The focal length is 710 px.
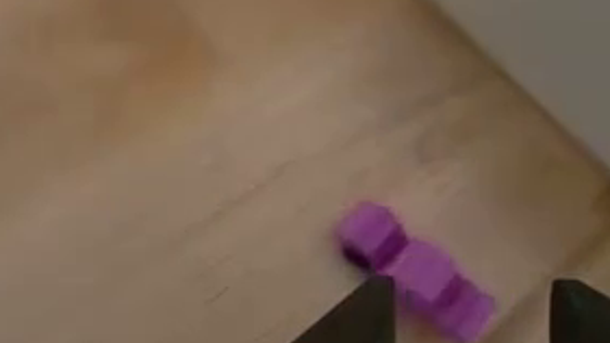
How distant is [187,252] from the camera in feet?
0.47

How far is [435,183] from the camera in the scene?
0.15m

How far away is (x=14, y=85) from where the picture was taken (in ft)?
0.48

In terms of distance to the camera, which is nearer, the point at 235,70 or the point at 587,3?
the point at 587,3

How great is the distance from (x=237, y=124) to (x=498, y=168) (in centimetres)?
5.7

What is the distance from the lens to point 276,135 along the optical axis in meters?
0.15

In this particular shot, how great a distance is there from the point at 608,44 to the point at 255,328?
0.279 feet

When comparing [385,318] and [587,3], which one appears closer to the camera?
[385,318]

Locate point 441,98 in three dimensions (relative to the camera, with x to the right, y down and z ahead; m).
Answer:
(0.030, -0.016, 0.154)

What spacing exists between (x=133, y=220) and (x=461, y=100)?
0.07m

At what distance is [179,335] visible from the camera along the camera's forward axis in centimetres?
13.9

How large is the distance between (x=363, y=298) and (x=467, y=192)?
0.06m

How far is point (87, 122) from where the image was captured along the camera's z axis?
145 mm

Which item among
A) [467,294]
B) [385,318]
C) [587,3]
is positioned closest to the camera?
[385,318]

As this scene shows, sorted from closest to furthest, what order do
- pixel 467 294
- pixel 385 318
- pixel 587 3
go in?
pixel 385 318, pixel 587 3, pixel 467 294

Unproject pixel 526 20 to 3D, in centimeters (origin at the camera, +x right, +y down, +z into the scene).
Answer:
(4.2, -2.9, 13.0)

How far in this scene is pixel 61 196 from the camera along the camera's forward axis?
0.14 meters

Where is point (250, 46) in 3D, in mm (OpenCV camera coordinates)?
(-11, -26, 152)

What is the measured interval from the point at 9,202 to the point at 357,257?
0.217ft

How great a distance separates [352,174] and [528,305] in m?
0.05

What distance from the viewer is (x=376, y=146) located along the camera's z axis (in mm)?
150

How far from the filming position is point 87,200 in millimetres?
143
